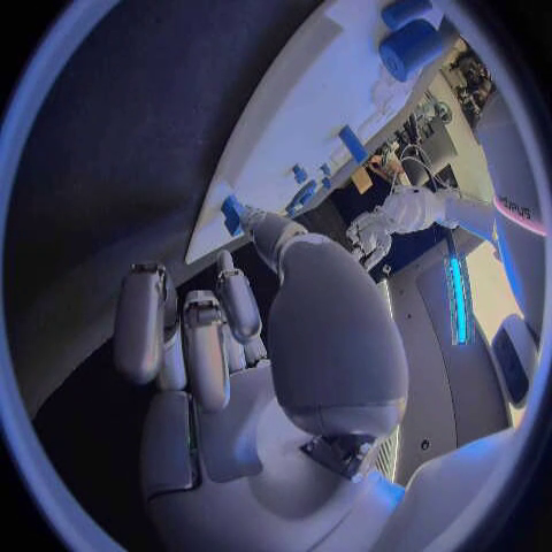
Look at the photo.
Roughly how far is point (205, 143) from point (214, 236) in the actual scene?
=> The 3D distance between point (205, 143) and point (214, 236) comes to 11.1 centimeters.
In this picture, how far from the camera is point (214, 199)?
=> Relative to the camera, point (214, 199) sits at a depth of 12.0 centimeters.
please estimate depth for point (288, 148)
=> Measured from the camera, point (288, 148) is 10.9 centimeters away.
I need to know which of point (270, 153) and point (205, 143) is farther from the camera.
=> Measured from the camera, the farther of point (270, 153) and point (205, 143) is point (270, 153).
